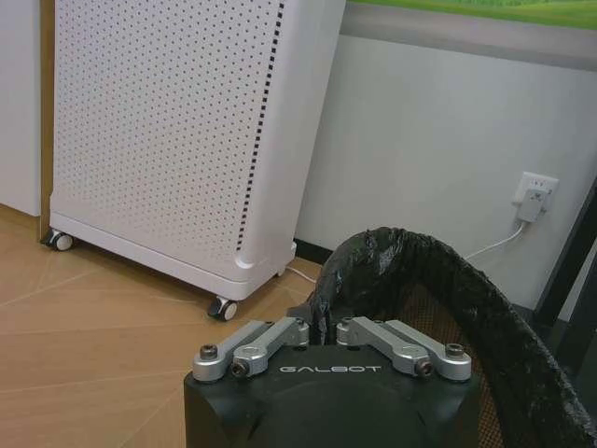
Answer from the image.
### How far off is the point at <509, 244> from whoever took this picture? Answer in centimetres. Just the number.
102

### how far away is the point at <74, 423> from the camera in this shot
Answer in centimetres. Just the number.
50

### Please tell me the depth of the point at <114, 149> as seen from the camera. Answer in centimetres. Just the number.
80

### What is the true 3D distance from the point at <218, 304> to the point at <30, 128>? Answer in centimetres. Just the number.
62

